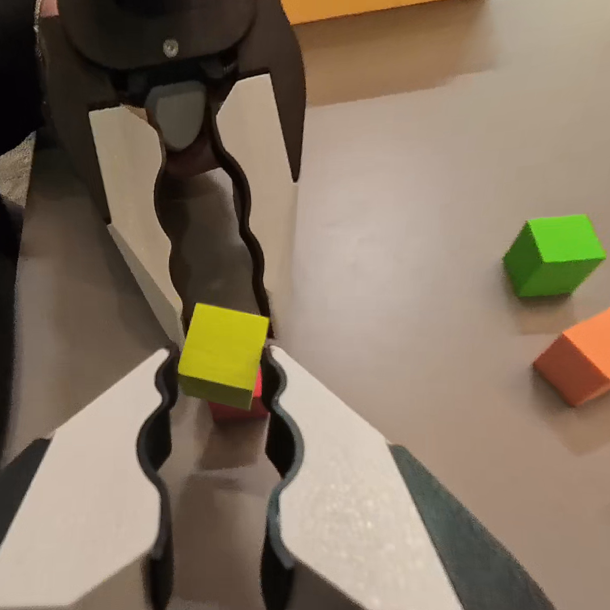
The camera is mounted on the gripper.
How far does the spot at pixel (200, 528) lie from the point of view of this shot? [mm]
About 174 millimetres.
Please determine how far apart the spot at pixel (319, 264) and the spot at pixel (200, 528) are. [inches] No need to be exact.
About 6 inches.
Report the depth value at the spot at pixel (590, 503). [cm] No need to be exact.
About 19 centimetres.
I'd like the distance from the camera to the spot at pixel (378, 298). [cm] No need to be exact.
About 25 centimetres.
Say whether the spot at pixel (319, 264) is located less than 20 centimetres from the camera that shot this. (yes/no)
No.
